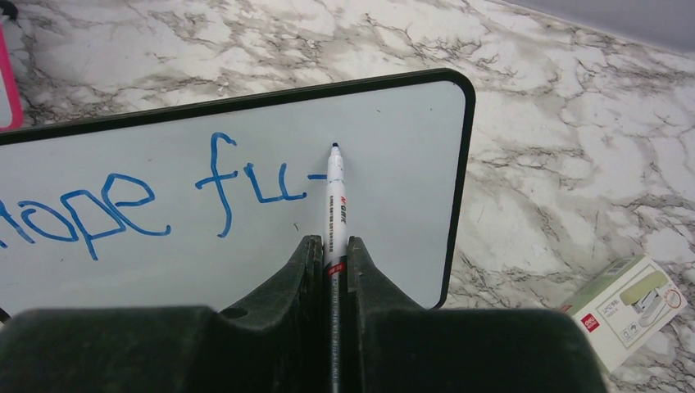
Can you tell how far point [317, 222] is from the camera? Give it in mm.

220 millimeters from the camera.

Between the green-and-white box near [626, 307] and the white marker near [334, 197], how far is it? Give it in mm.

Straight line: 319 millimeters.

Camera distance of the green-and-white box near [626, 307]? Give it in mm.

I'd estimate 319 millimeters.

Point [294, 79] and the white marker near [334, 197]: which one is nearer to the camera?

I'd say the white marker near [334, 197].

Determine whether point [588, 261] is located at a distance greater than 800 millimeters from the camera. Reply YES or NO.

NO

